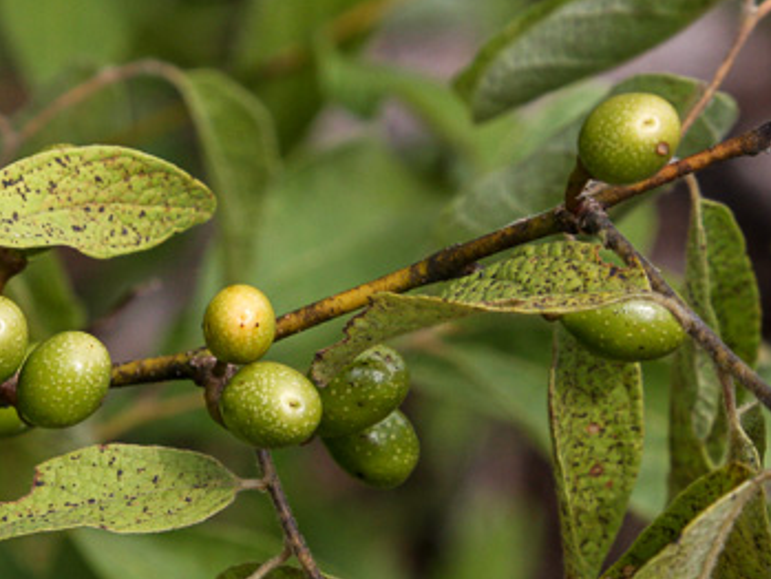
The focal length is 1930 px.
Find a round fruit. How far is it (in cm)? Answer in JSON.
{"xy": [626, 330], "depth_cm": 16.3}
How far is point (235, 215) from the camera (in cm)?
24.8
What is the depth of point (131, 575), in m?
0.272
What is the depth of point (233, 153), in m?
0.249
